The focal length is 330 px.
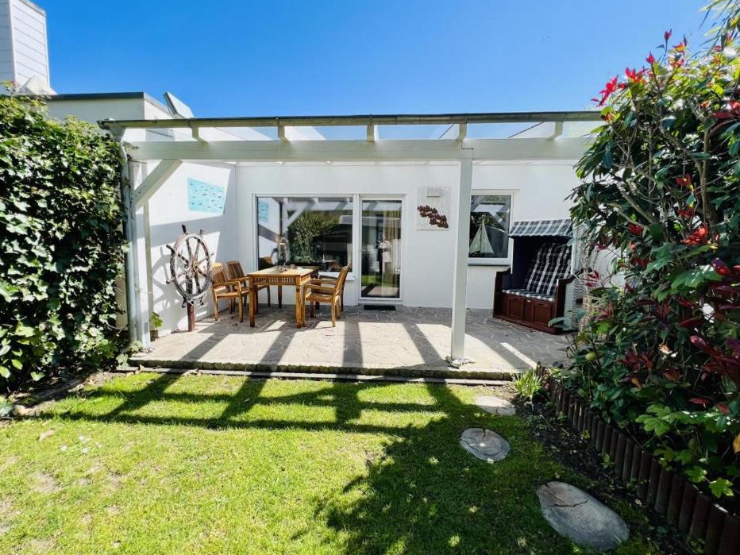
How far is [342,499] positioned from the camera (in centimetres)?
216

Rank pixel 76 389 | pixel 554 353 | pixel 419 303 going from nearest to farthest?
pixel 76 389
pixel 554 353
pixel 419 303

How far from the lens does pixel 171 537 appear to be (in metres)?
1.84

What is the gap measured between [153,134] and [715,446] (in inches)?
247

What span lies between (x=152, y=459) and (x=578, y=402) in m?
3.60

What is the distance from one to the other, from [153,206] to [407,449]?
4757mm

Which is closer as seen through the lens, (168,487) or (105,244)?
(168,487)

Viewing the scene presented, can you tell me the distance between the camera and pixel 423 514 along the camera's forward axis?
6.80ft

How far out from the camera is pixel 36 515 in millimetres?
1960

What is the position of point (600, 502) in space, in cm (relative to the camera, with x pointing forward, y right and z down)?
(221, 151, 147)

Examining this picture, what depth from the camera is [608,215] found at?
8.81 ft

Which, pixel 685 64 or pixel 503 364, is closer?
pixel 685 64

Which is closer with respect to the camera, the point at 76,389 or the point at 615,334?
the point at 615,334

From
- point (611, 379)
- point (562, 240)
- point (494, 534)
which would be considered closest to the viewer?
point (494, 534)

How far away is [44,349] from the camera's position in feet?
10.4

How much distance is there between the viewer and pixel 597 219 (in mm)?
2788

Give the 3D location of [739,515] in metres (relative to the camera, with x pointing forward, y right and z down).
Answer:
(1.80, 1.94, 1.25)

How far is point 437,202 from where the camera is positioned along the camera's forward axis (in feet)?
23.8

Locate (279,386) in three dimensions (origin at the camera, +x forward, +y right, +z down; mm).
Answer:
(3693, -1043, 1225)

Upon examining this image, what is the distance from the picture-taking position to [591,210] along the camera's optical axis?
2.72 m

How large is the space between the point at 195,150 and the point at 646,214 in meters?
4.54

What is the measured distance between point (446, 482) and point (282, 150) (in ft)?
12.3

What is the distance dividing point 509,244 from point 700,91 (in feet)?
18.2
